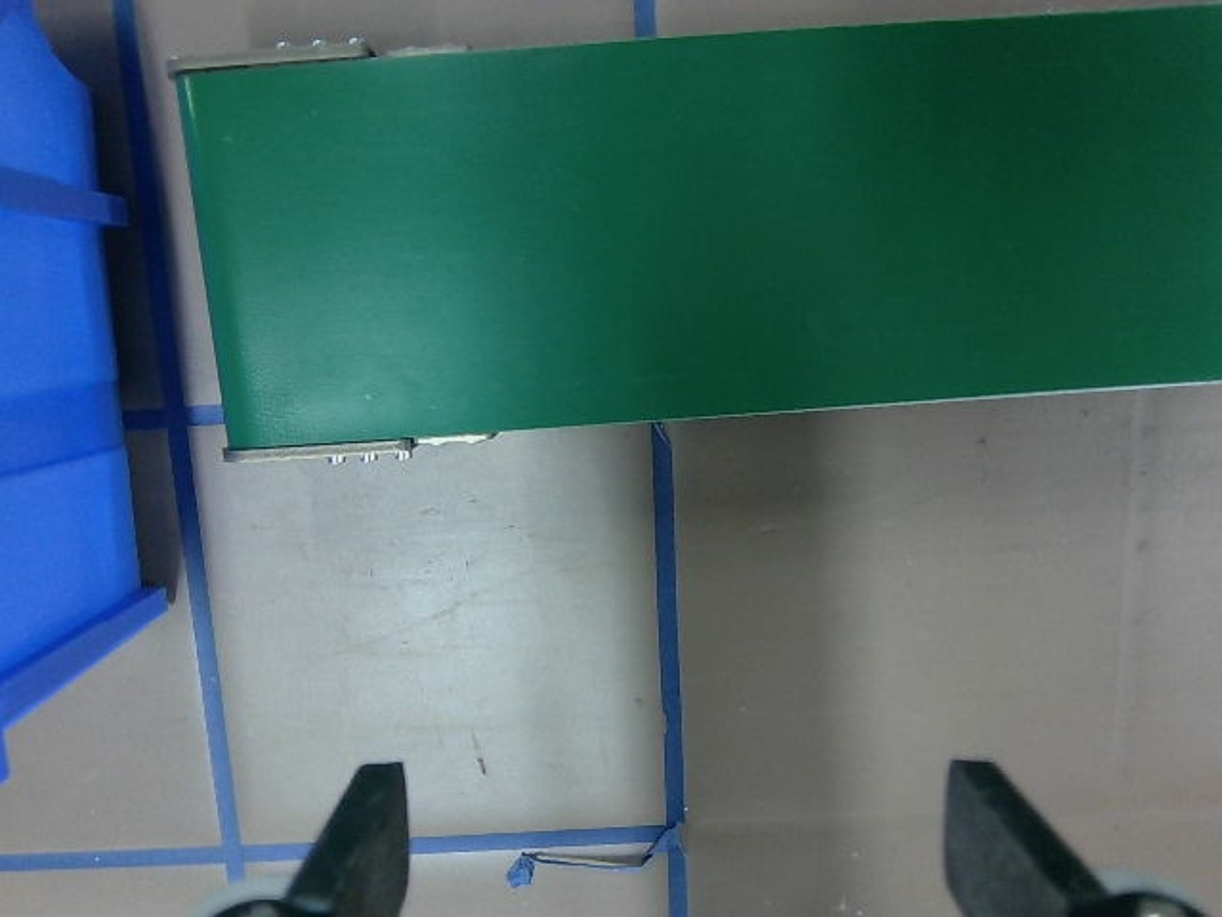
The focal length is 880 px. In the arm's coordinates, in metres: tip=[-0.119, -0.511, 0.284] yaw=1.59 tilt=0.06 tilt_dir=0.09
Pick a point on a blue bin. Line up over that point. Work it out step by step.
Blue bin: at (73, 600)
Spot straight below the gripper: (638, 484)
Gap right in the picture ≈ -0.247 m
Gap up in the picture ≈ -0.035 m
Picture right, in the arm's axes = (cos(yaw), sin(yaw)) = (cos(1.59), sin(1.59)) = (-0.019, 1.000)
Picture up, in the arm's axes = (-sin(yaw), cos(yaw)) = (-1.000, -0.019)
Move = gap right * picture right + gap up * picture up = -0.247 * (-0.019, 1.000) + (-0.035) * (-1.000, -0.019) = (0.040, -0.246) m
New position = tip + move = (-0.119, -0.511) + (0.040, -0.246) = (-0.079, -0.757) m
Distance to move = sqrt(0.040^2 + (-0.246)^2) = 0.249 m
Already lined up (within 0.02 m)? 0.249 >= 0.02, so no
